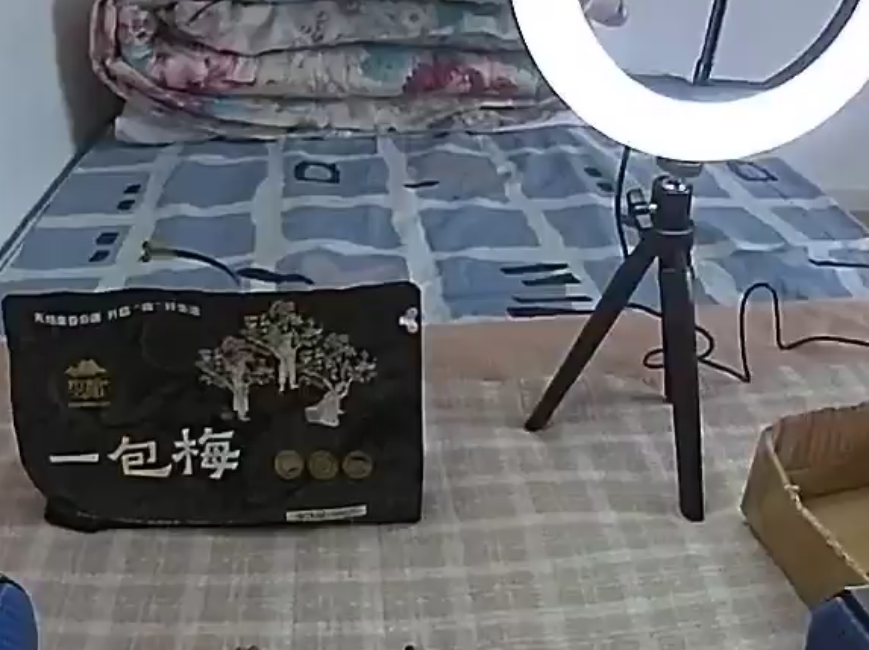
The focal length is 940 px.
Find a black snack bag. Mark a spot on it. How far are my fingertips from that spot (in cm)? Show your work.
Where the fingertips would meet: at (408, 564), depth ≈ 13.1 cm
Black snack bag: at (159, 408), depth ≈ 51.3 cm
Forward = object depth - fingertip depth = 51.3 - 13.1 = 38.2 cm
Right of the fingertips ≈ -14.1 cm
Down from the fingertips ≈ 1.5 cm
Distance = √(forward² + right² + down²) = √(38.2² + (-14.1)² + 1.5²) = 40.7 cm
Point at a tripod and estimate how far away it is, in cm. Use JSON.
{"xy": [665, 237], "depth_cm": 54.0}
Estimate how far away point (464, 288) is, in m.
0.865
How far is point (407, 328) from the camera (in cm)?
50.6
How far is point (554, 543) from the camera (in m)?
0.529
